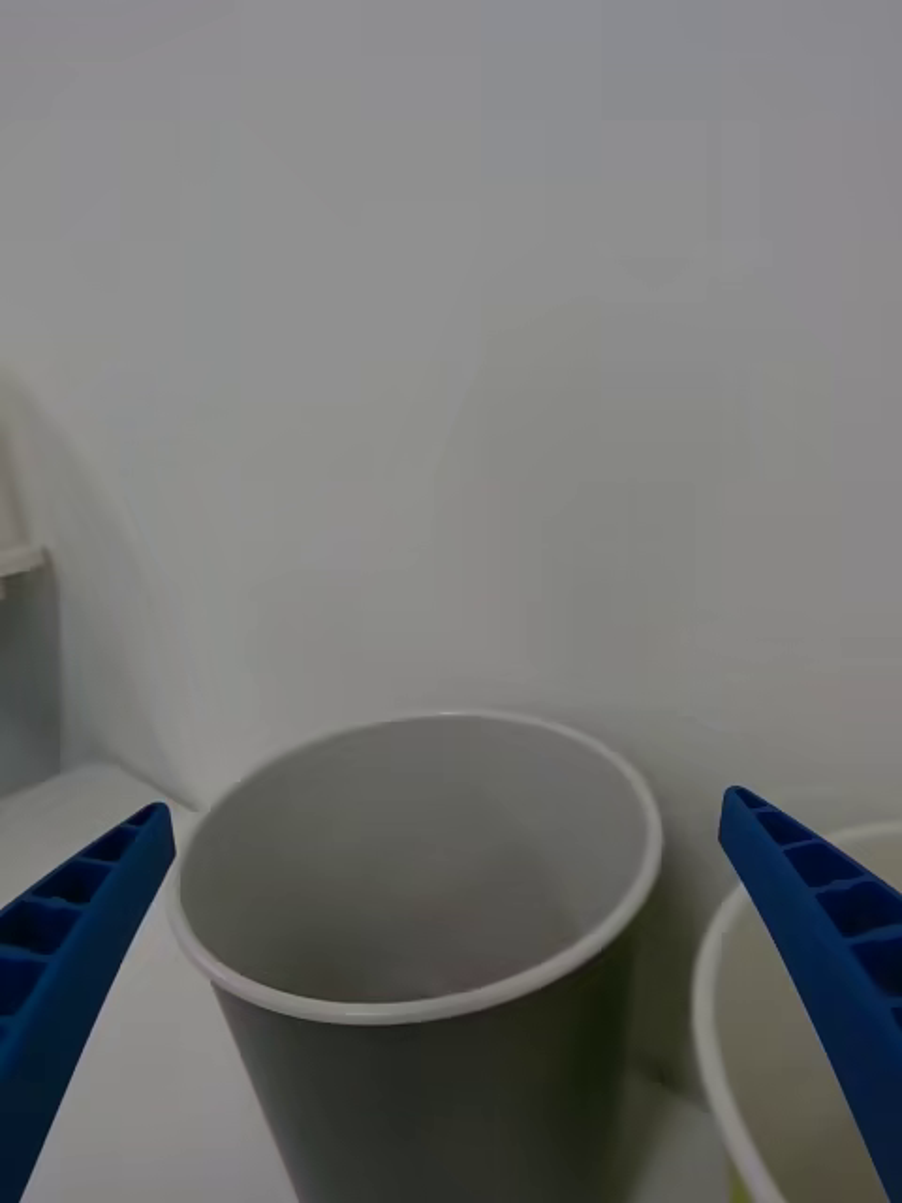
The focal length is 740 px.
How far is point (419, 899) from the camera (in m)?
0.420
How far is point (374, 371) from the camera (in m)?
0.420
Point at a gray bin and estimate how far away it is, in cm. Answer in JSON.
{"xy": [423, 940], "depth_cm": 42.5}
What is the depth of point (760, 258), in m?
0.284
